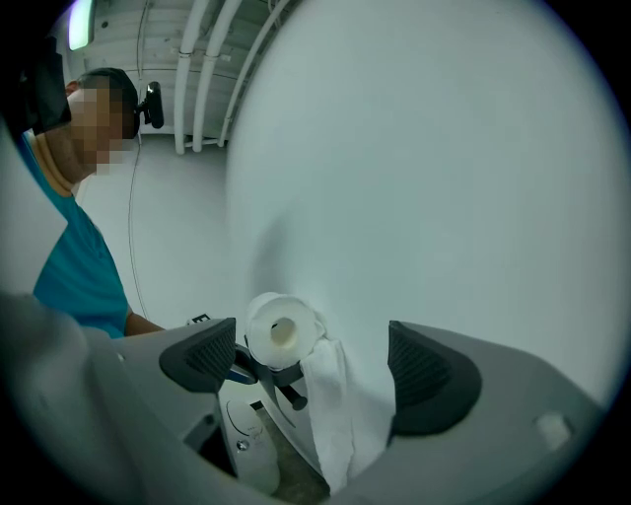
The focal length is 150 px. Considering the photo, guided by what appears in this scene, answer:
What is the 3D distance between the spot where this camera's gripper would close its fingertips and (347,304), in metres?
0.097

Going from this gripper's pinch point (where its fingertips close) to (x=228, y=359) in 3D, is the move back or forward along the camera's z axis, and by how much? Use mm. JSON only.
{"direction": "back", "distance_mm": 38}

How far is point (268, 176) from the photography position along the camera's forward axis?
0.362 meters

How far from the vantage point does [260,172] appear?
1.343ft

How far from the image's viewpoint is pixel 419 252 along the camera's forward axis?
0.382 ft

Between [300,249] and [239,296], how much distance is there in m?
0.797

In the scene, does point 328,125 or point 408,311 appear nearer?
point 408,311

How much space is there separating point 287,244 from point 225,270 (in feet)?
3.465

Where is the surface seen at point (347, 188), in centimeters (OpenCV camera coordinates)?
(4.0, -7.6, 17.4)

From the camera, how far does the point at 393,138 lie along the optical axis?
0.119 meters

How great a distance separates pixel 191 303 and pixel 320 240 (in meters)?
1.213

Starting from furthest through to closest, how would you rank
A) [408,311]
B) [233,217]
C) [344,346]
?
1. [233,217]
2. [344,346]
3. [408,311]

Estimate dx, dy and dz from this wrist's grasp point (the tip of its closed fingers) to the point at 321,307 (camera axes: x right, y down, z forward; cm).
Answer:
(1.8, 3.8, 12.5)

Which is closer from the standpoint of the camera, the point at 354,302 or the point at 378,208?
the point at 378,208

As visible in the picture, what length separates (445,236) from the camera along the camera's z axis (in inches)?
3.87

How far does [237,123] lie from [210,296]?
1.350 metres

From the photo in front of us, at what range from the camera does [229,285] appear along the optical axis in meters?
1.086

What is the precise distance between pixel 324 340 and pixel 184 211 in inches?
56.67

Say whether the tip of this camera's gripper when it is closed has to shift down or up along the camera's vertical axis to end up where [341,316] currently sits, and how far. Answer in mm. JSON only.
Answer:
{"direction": "down", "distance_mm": 39}

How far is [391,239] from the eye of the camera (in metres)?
0.136

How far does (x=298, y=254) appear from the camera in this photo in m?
0.273

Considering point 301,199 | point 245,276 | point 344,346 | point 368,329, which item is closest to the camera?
point 368,329

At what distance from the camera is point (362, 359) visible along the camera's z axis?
17.2cm

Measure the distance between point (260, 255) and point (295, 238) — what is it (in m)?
0.215

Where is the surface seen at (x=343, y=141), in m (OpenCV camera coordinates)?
(0.037, -0.143, 0.168)

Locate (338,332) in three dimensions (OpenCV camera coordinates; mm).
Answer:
(35, 122, 204)

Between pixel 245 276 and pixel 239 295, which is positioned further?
pixel 239 295
